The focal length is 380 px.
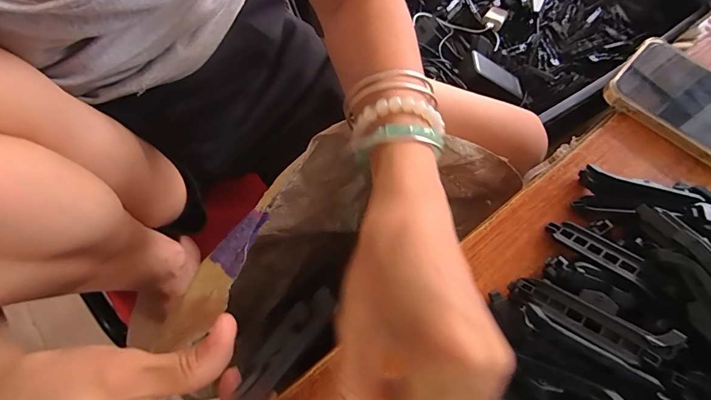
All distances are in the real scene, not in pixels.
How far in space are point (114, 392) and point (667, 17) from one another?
3.652ft

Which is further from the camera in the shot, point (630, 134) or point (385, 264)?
point (630, 134)

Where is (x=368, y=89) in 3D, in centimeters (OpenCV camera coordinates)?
(0.8, -6.8, 23.5)

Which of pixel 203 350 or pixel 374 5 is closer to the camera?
pixel 203 350

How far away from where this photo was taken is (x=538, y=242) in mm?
262

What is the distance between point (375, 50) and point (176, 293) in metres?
0.28

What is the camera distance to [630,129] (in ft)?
0.99

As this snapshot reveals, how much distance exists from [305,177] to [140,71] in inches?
6.07

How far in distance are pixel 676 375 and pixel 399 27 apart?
25.1cm

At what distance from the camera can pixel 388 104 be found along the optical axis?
214 millimetres

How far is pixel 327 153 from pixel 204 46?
135 millimetres

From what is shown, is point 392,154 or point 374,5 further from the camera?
point 374,5

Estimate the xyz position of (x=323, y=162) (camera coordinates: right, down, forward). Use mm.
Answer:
(-30, -35, 360)

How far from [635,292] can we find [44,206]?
0.31 m

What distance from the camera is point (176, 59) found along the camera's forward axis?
0.29 meters

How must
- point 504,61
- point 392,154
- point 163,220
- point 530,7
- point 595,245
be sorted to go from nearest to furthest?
point 392,154, point 595,245, point 163,220, point 504,61, point 530,7

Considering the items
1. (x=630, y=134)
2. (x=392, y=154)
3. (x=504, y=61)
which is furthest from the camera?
(x=504, y=61)

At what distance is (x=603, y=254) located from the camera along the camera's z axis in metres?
0.24

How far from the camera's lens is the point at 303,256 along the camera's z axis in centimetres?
45.9

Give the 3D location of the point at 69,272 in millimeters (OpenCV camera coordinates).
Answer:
(-174, 44, 234)

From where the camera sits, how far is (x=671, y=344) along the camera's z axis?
0.672 feet

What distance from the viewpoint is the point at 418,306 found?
147 millimetres

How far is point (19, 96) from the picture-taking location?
171 millimetres
